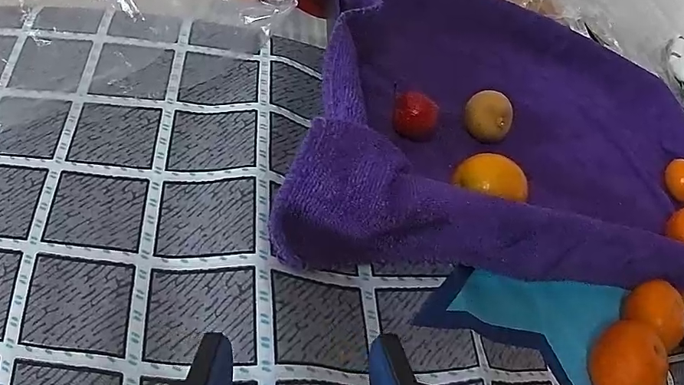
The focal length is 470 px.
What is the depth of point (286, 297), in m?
0.158
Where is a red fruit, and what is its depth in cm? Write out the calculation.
Position in the image: (416, 115)
Edge pixels: (411, 138), (419, 92)
Size in pixels = sqrt((419 - 411)**2 + (138 - 92)**2) = 47 px
Actual size ~ 2.2 cm
Depth = focal length * actual size / size in pixels = 470 * 2.2 / 47 = 22.0 cm
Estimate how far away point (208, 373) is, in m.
0.098
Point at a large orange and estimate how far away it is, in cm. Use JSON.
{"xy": [654, 302], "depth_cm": 17.8}
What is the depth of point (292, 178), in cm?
15.0
